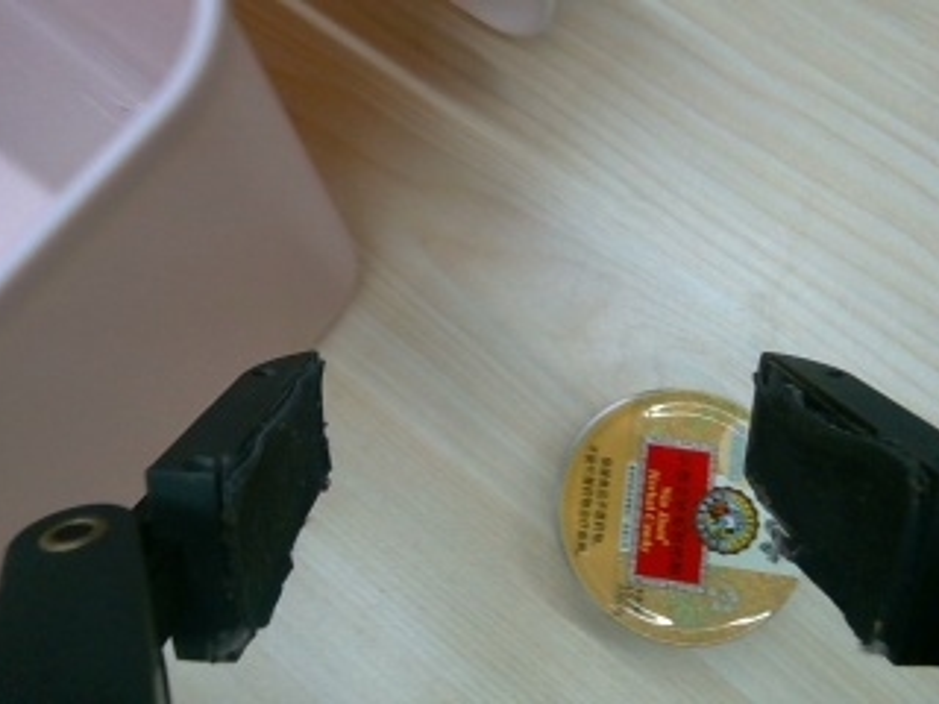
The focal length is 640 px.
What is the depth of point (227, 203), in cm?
11.7
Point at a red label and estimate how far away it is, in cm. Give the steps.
Pixel: (673, 514)
Edge pixels: (666, 577), (680, 446)
Span in the image = √((680 − 666)² + (577 − 446)²) = 132 px
Actual span ≈ 3.6 cm
Depth = focal length × actual span ÷ span in the image = 640 × 3.6 ÷ 132 = 17.5 cm
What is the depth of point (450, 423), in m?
0.206
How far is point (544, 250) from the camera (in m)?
0.216
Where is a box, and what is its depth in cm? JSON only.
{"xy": [36, 265], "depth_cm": 8.8}
